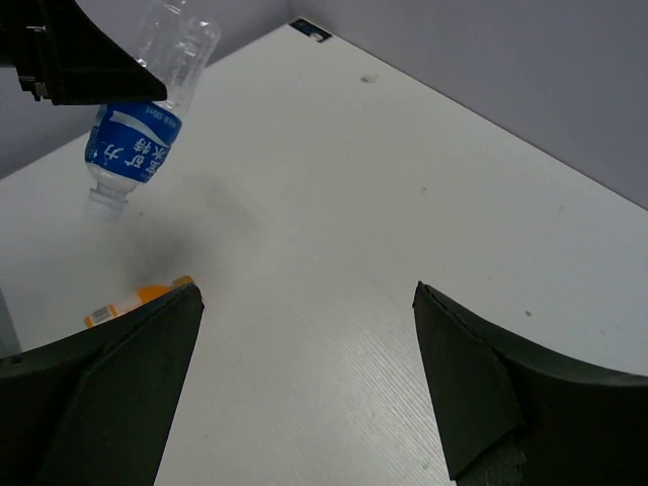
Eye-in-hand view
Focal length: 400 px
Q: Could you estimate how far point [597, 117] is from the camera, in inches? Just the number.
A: 18.5
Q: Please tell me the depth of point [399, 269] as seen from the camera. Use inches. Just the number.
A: 19.0
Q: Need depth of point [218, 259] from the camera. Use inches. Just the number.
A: 20.5
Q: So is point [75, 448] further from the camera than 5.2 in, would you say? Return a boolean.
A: false
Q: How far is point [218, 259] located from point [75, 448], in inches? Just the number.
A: 17.9
